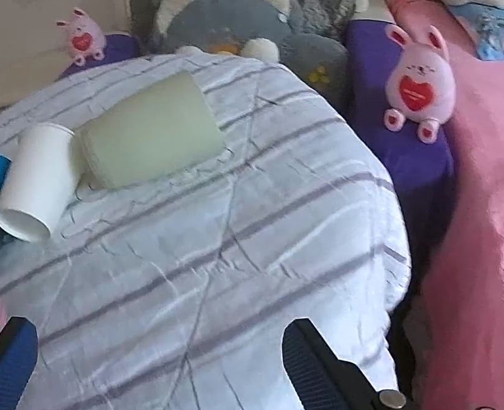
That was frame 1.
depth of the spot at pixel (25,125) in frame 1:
43.8 cm
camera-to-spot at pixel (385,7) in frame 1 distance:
93.6 cm
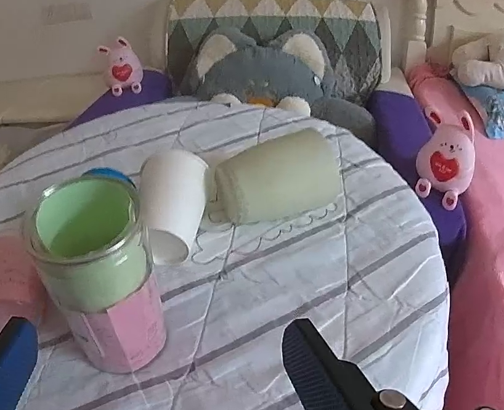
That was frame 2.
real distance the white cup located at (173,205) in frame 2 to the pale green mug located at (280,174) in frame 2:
9.9 cm
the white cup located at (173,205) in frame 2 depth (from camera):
31.6 cm
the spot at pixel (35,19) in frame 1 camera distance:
128.7 cm
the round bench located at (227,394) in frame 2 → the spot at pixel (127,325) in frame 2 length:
8.4 cm
